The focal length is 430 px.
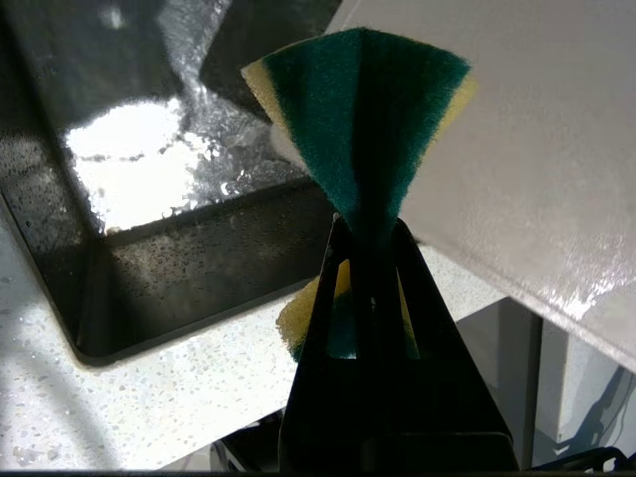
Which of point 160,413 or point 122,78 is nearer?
point 160,413

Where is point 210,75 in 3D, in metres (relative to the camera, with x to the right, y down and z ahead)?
(-0.113, -0.172, 0.459)

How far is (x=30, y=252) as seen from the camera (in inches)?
10.01

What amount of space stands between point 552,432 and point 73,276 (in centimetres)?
63.7

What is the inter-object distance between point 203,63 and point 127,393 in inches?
12.94

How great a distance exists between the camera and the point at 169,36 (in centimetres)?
43.2

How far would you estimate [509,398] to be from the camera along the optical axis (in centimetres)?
68.3

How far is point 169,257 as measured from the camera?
0.426 metres

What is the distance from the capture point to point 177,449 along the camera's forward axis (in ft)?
1.046

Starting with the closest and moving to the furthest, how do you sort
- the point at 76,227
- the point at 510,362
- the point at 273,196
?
the point at 76,227
the point at 273,196
the point at 510,362

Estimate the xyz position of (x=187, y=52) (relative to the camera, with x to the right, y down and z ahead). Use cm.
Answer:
(-13.3, -18.9, 44.4)

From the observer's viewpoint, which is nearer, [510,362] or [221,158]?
[221,158]

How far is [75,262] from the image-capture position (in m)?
0.351

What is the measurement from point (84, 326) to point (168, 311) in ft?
0.188

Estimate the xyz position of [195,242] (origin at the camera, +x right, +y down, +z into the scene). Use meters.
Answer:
(-0.126, 0.004, 0.452)

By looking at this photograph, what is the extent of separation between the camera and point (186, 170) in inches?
18.51

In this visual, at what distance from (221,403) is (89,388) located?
91mm

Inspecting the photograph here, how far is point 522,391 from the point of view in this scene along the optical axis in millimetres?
647

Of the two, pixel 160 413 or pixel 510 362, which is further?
pixel 510 362

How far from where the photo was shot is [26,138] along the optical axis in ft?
1.094

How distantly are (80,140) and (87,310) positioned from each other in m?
0.184

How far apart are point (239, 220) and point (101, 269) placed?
5.77 inches

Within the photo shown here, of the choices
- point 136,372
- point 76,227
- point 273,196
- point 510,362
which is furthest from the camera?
point 510,362
